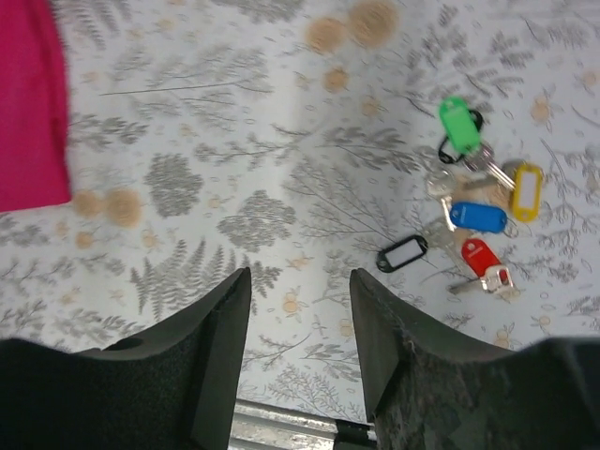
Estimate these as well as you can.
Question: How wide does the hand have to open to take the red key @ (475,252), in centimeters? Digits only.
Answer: 2.1

